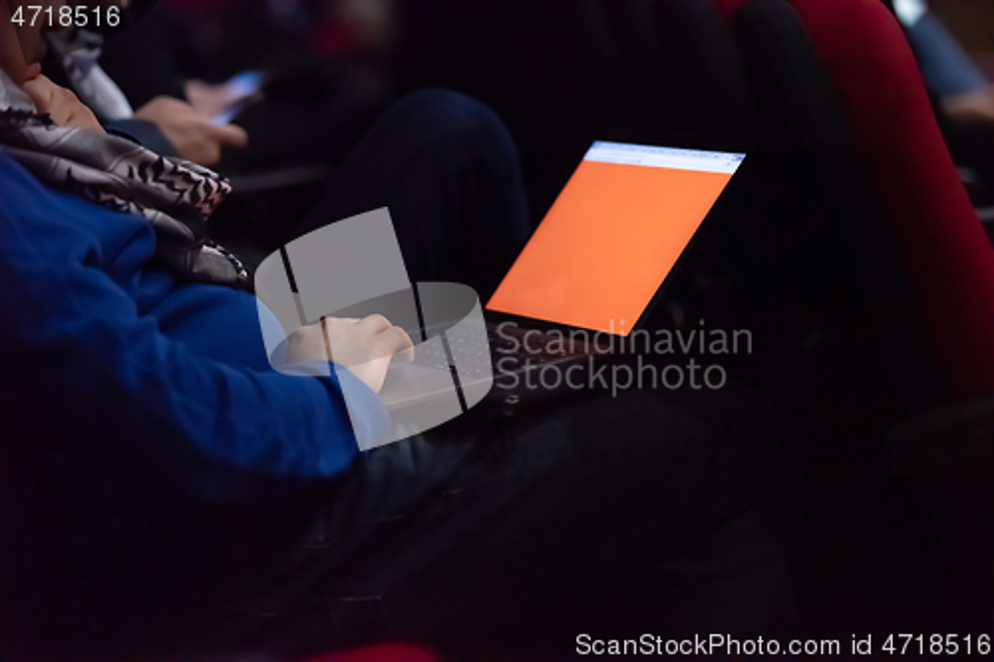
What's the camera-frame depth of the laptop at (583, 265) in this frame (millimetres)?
Around 1108 mm.

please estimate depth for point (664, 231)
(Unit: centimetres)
Around 105.8 cm.

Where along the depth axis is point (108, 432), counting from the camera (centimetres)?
Around 76.5 cm.

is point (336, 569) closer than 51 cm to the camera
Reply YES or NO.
NO.

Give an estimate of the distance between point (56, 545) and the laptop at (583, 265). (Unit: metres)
Around 0.562 m.

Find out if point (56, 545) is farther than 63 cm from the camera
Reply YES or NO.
YES.

